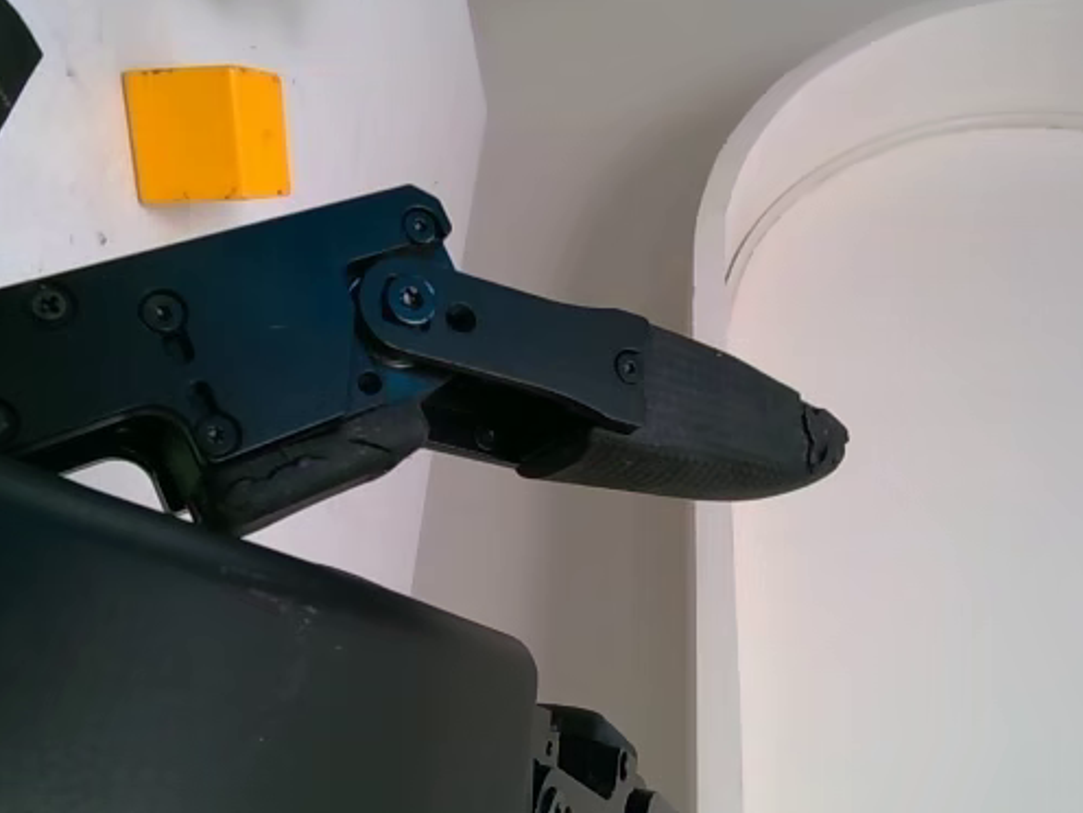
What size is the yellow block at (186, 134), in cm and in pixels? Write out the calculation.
Actual span ~ 5.8 cm
Opposite edges: (132, 137), (285, 129)
Apparent span = sqrt((285 - 132)**2 + (137 - 129)**2) = 153 px
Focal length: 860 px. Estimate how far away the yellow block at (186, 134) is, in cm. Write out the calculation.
Depth = focal length * actual span / apparent span = 860 * 5.8 / 153 = 32.6 cm
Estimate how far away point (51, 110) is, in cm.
27.2
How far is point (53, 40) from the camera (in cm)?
27.4
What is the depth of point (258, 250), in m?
0.082
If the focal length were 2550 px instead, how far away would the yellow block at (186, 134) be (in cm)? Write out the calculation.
Depth = focal length * actual span / apparent span = 2550 * 5.8 / 153 = 96.7 cm
